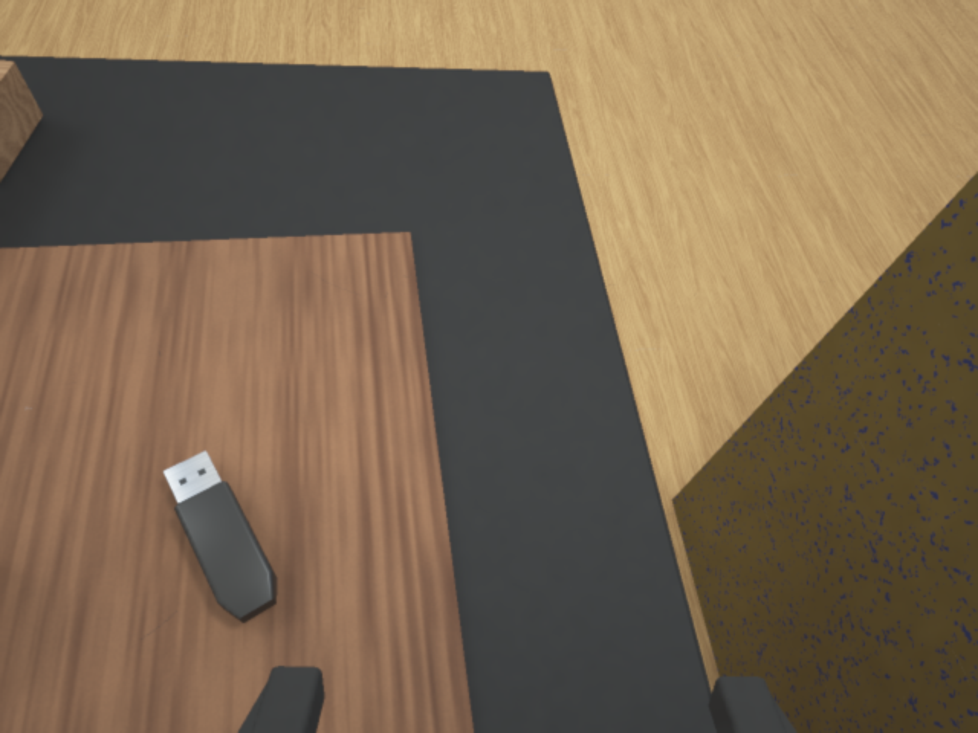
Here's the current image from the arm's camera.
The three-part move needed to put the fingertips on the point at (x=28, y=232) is 17 centimetres to the left, 5 centimetres up and 14 centimetres forward.
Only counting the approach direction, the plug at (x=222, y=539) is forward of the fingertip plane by 5 centimetres.
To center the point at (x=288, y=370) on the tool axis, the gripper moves 7 centimetres to the left and 1 centimetre up.
